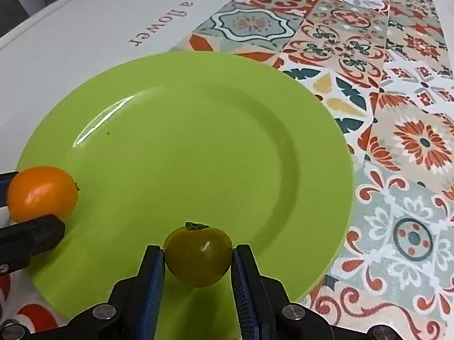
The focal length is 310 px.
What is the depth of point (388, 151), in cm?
19.7
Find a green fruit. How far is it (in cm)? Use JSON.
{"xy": [197, 251], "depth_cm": 10.8}
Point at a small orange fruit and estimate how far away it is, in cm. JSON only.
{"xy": [39, 190], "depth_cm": 13.6}
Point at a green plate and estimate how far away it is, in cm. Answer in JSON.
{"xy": [164, 141], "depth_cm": 21.0}
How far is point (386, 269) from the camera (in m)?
0.149
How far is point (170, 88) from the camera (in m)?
0.233
